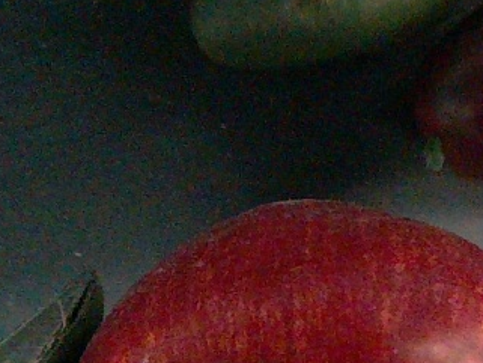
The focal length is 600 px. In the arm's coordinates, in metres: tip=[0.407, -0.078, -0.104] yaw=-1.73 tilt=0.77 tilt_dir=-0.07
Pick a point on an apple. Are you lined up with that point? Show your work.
Apple: at (331, 357)
Where the gripper would land if lowered straight down: (327, 295)
Error right in the picture ≈ 0.001 m
Error up in the picture ≈ -0.007 m
Picture right, in the arm's axes = (cos(yaw), sin(yaw)) = (cos(-1.73), sin(-1.73)) = (-0.159, -0.987)
Picture up, in the arm's axes = (-sin(yaw), cos(yaw)) = (0.987, -0.159)
Move = error right · picture right + error up · picture up = 0.001 · (-0.159, -0.987) + (-0.007) · (0.987, -0.159) = (-0.007, 0.000) m
Goal = tip + move = (0.407, -0.078) + (-0.007, 0.000) = (0.400, -0.078) m
Distance to move = √((-0.007)² + 0.000²) = 0.007 m
Lined up (within 0.02 m)? 0.007 < 0.02, so yes
